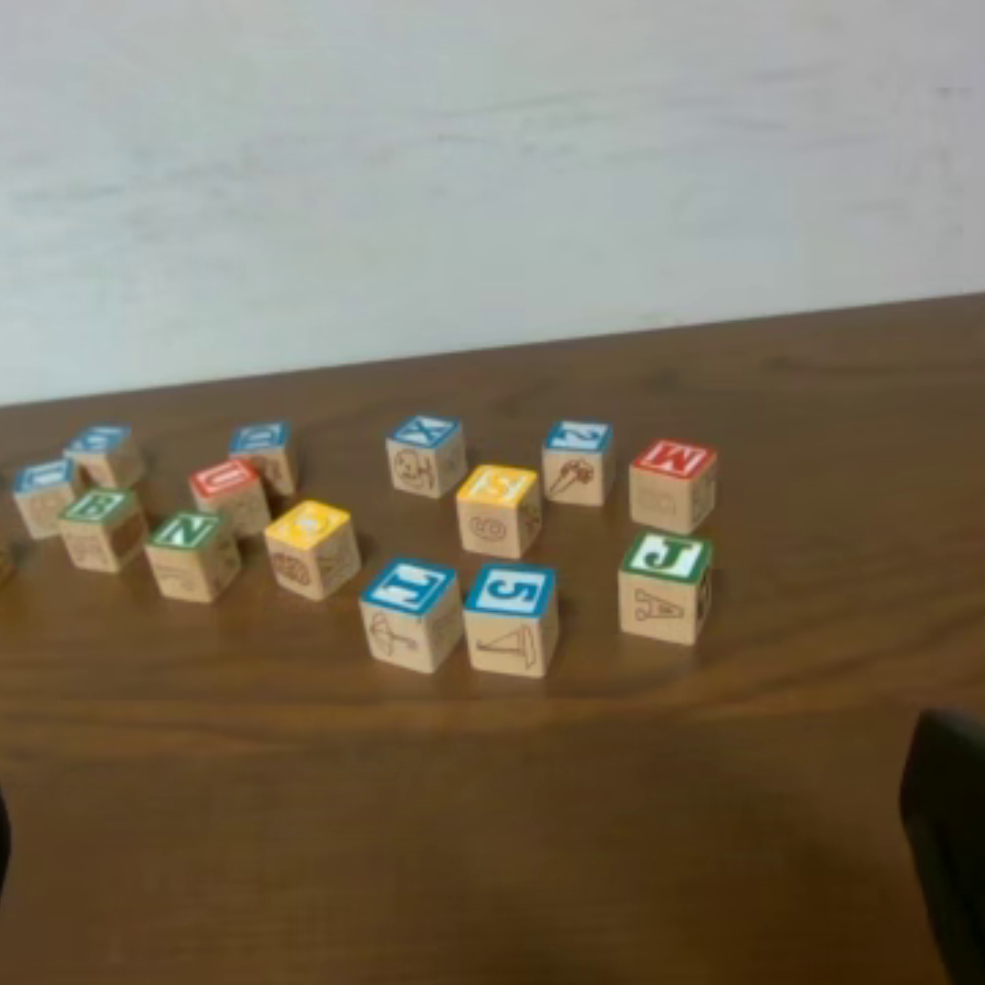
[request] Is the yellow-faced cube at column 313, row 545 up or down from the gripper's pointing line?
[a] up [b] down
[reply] b
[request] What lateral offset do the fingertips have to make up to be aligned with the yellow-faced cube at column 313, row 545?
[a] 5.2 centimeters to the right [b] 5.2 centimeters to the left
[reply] b
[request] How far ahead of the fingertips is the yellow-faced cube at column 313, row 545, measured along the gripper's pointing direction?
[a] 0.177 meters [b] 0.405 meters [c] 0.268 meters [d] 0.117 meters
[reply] c
